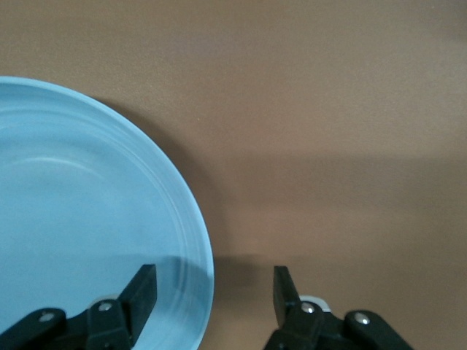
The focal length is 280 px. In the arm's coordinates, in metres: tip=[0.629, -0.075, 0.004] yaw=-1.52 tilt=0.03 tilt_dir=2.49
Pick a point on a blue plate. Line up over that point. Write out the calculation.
Blue plate: pixel (80, 219)
Spot straight below the gripper: (216, 278)
Gap right in the image ≈ -0.079 m
Gap up in the image ≈ 0.035 m
Image right, in the arm's axes = (cos(yaw), sin(yaw)) = (cos(-1.52), sin(-1.52)) = (0.051, -0.999)
Image up, in the arm's axes = (-sin(yaw), cos(yaw)) = (0.999, 0.051)
Move = gap right × image right + gap up × image up = -0.079 × (0.051, -0.999) + 0.035 × (0.999, 0.051) = (0.031, 0.081) m
New position = tip + move = (0.629, -0.075) + (0.031, 0.081) = (0.660, 0.006) m
Length of the move = √(0.031² + 0.081²) = 0.087 m
Lined up before the move (within 0.02 m)? 0.087 ≥ 0.02, so no
